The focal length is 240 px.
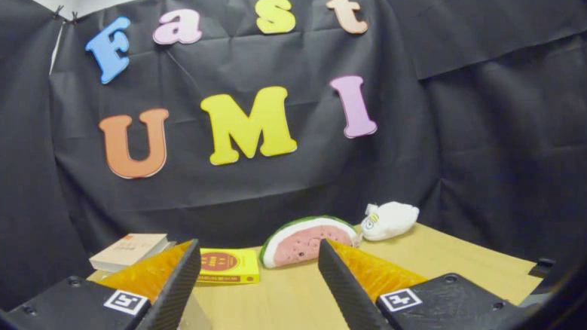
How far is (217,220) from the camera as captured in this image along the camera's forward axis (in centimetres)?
92.3

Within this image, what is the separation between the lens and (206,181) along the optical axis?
924mm

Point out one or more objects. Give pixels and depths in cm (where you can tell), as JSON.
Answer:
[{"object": "white plush toy", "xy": [388, 219], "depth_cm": 72.2}, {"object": "watermelon-slice plush", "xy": [305, 240], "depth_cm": 67.1}, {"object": "wooden table", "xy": [275, 326]}, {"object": "pale book", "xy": [129, 249], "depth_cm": 59.1}, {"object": "yellow book", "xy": [230, 264], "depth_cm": 63.1}]

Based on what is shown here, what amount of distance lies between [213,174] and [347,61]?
856 mm

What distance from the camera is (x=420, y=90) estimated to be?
1.134m

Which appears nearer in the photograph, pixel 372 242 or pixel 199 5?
pixel 372 242

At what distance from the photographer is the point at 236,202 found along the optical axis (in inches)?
36.93

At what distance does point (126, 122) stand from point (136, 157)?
0.188 metres

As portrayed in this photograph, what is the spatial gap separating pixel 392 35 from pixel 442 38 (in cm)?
31.3

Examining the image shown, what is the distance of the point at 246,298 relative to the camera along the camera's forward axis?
1.710 feet

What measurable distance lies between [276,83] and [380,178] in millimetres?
682

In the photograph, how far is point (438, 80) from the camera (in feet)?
3.440

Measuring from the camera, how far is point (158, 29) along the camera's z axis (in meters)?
0.864

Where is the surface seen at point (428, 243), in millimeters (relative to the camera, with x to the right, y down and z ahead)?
(430, 298, 642)

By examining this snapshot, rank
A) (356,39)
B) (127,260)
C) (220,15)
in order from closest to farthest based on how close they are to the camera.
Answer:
(127,260) → (220,15) → (356,39)

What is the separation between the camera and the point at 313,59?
1.020m

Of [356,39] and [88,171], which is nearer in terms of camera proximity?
[88,171]

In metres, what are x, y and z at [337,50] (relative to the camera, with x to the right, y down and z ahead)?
(0.228, -0.627, 1.042)
